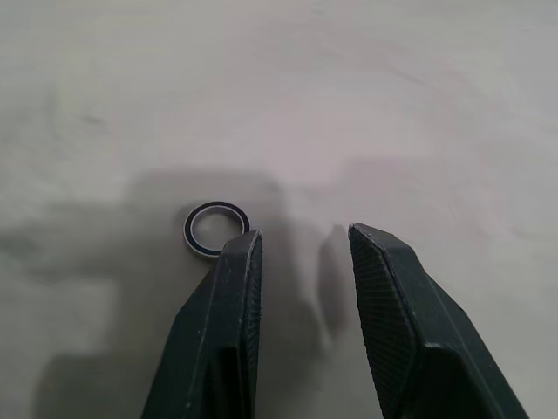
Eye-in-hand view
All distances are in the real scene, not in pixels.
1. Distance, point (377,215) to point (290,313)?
1.9 in
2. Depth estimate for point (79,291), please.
3.9 in
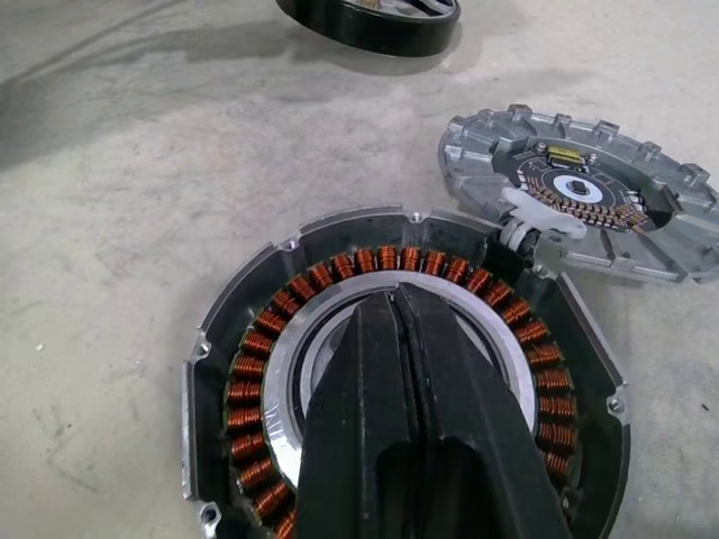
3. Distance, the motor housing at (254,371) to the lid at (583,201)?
4.1 in
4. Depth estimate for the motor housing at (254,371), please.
3.9 in
